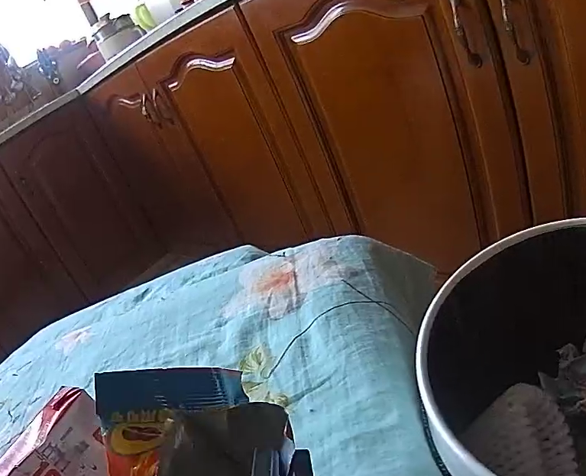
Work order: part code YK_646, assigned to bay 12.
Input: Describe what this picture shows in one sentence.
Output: A kitchen with brown wooden cabinets, seen over a light blue floral cloth with colourful packets at the lower left and a round, dark-lined bin at the right.
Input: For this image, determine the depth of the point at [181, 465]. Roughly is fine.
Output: 11 centimetres
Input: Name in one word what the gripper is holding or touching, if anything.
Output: Packet
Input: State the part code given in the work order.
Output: YK_646
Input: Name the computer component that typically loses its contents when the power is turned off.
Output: RAM
